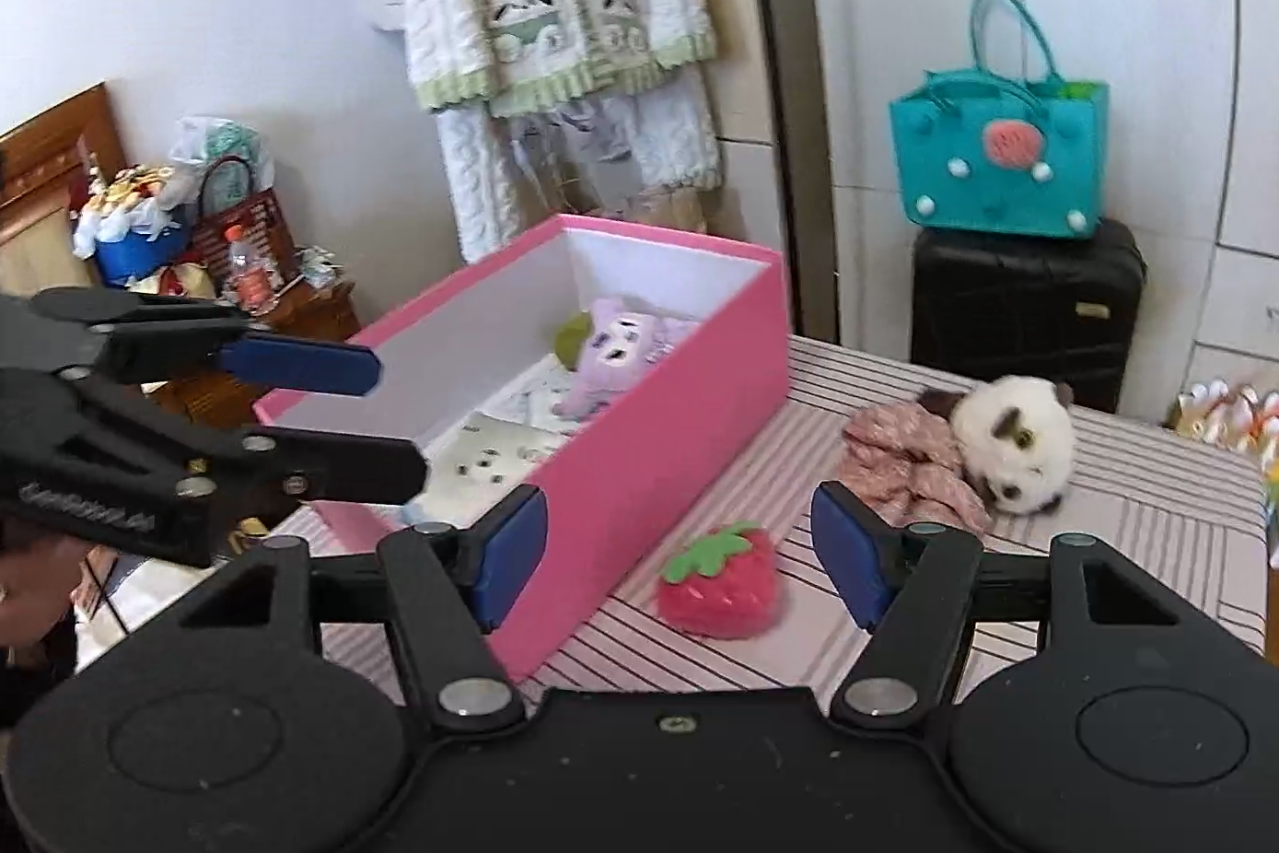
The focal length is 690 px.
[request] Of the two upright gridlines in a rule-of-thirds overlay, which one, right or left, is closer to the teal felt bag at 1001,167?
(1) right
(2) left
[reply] (1)
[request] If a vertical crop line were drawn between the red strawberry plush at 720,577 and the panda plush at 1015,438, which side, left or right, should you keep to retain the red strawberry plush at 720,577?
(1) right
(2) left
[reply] (2)
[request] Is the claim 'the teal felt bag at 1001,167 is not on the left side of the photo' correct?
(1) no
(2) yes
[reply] (2)
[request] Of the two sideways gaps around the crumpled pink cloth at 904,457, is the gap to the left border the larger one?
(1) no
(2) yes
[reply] (2)
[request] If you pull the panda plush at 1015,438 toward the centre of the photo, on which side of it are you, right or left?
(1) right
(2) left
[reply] (2)
